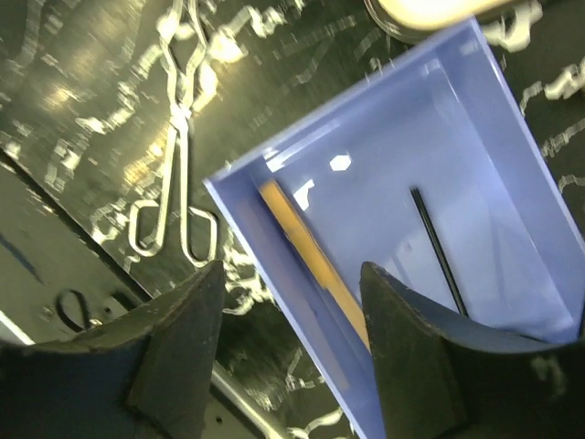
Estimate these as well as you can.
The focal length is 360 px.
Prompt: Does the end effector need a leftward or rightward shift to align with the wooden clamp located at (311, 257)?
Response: Horizontally, the wooden clamp located at (311, 257) is offset from the gripper to the right.

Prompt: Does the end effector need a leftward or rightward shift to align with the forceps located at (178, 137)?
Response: Horizontally, the forceps located at (178, 137) is offset from the gripper to the left.

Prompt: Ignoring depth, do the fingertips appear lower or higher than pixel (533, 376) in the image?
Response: In the image, the fingertips appear higher than pixel (533, 376).

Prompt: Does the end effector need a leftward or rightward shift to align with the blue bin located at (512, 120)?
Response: Horizontally, the blue bin located at (512, 120) is offset from the gripper to the right.

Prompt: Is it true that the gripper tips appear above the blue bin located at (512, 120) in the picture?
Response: No.

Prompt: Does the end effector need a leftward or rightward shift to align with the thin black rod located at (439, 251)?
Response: Horizontally, the thin black rod located at (439, 251) is offset from the gripper to the right.

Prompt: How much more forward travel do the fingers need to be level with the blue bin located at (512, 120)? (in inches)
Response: Along the gripper's pointing direction, the blue bin located at (512, 120) lies ahead of the fingertips by 3.1 inches.

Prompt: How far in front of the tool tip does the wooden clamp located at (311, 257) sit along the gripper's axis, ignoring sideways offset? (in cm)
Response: Measured along the approach axis, the fingertips are short of the wooden clamp located at (311, 257) by 7.3 centimeters.

